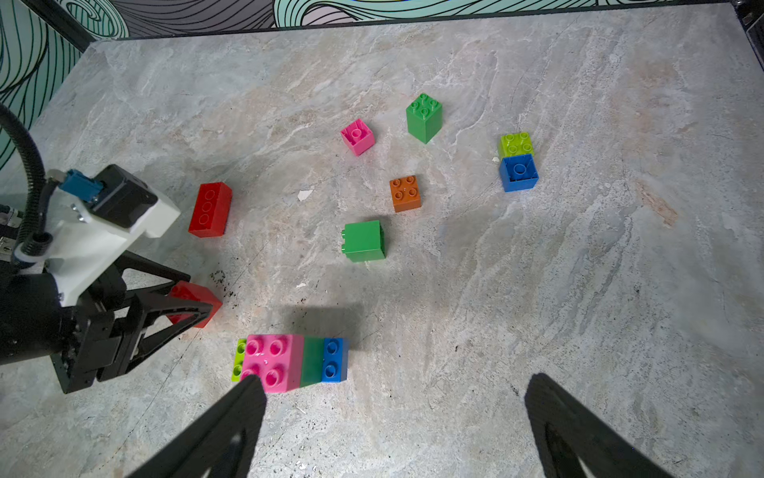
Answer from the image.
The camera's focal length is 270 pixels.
Query: Up or down: which image direction moves the gripper away from the green brick at <425, 110>?
Result: down
Query: Relative to the green brick at <425, 110>, tell me if the pink brick at <271, 352> is right or left in the image.
Result: left
Query: So to get the pink brick at <271, 352> to the blue brick at <518, 173>, are we moving it closer to the camera or farther from the camera?
Result: farther
Query: Which way does the green brick at <425, 110> have to go in the picture to reach the pink brick at <271, 352>? Up or down?
Result: down
Query: Would you say the green brick at <425, 110> is farther from the viewer than the pink brick at <271, 352>, or closer to the viewer?
Result: farther
Query: In image coordinates, must the blue brick at <518, 173> move up or down to reach the pink brick at <271, 352>?
Result: down
Query: Is the blue brick at <518, 173> left or right of the fingertips from this viewpoint?
Result: right
